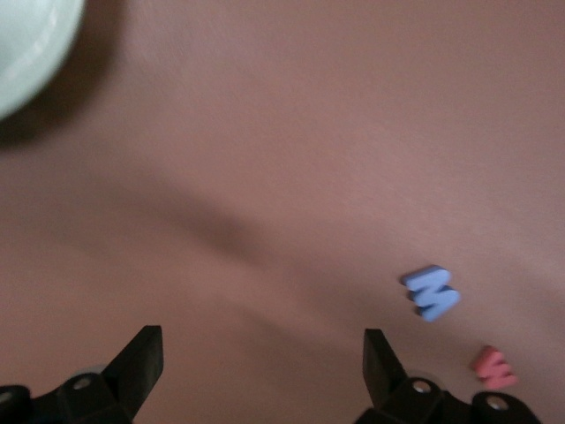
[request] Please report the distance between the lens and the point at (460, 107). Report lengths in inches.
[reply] ~9.1 inches.
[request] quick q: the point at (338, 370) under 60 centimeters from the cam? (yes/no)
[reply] Yes.
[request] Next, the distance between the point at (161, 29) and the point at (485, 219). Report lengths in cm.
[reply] ~25.6 centimeters.
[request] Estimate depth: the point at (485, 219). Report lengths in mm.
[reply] ~252 millimeters.
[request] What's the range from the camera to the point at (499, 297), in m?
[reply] ~0.268 meters.
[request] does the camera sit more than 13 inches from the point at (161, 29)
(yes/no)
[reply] No.
